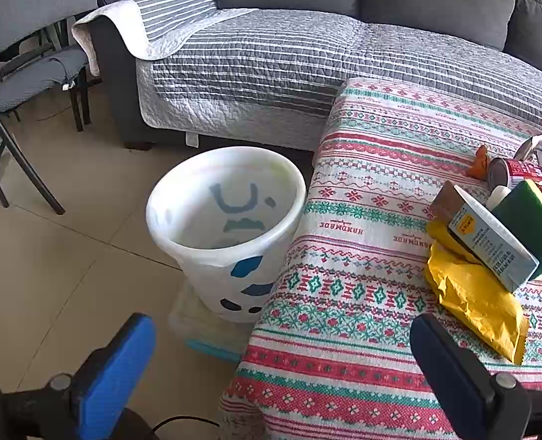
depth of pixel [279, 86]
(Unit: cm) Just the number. 63.7
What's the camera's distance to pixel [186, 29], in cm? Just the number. 70.8
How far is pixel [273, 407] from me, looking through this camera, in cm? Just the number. 17.3
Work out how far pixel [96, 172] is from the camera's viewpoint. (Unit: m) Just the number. 0.924
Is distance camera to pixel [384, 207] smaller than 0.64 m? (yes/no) Yes
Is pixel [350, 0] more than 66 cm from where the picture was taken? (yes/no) Yes
